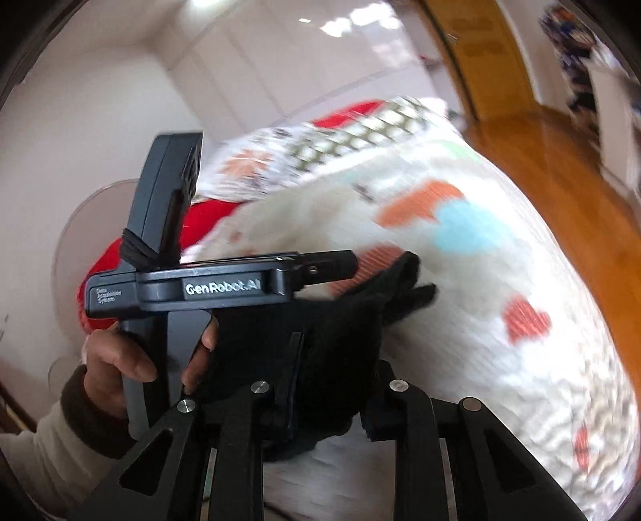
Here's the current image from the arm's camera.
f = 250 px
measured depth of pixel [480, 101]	163 centimeters
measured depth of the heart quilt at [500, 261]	18 centimeters
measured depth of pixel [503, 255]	18 centimeters
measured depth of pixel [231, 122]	197 centimeters
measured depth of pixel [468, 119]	189 centimeters
